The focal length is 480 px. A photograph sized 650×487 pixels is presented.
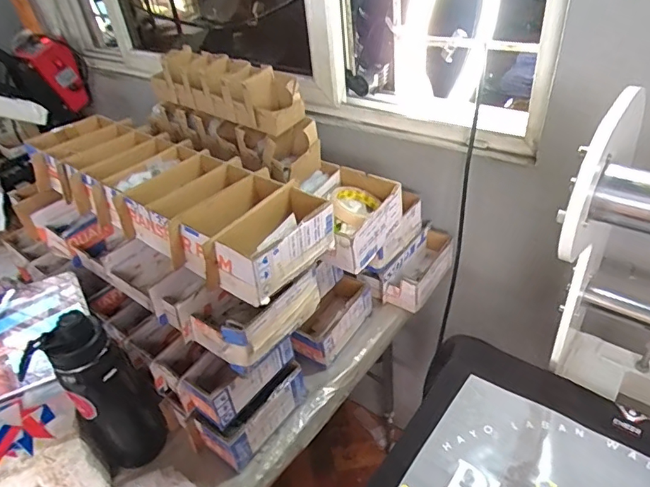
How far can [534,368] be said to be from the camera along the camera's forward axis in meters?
0.652

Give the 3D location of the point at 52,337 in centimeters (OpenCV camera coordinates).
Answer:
(-33.0, 11.4, 58.1)

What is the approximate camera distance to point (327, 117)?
1.043 meters

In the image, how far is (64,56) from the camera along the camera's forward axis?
1.655m

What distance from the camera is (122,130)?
998mm

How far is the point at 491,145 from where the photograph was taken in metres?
0.842

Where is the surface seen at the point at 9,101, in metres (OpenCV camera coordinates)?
(-0.785, -0.352, 1.195)

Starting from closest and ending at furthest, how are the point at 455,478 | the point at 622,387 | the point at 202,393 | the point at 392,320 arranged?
1. the point at 455,478
2. the point at 202,393
3. the point at 622,387
4. the point at 392,320

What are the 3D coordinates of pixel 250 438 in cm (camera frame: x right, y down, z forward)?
(-10.8, 28.1, 69.3)

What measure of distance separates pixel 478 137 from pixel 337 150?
352mm

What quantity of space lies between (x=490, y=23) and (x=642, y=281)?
854mm

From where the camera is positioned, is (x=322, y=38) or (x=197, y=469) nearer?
(x=197, y=469)

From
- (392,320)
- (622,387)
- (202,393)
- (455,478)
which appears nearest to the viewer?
(455,478)

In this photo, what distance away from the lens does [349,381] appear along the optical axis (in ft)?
2.731

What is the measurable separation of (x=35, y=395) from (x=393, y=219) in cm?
62.3

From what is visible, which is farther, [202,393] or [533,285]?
[533,285]

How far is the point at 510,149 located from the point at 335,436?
1.095 metres

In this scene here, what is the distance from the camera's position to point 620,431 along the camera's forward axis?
0.567m

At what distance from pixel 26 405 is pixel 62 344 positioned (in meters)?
0.197

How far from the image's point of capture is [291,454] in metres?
0.745

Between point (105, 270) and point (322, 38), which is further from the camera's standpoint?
point (322, 38)

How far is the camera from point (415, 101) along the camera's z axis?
43.50 inches

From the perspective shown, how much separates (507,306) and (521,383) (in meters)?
0.376
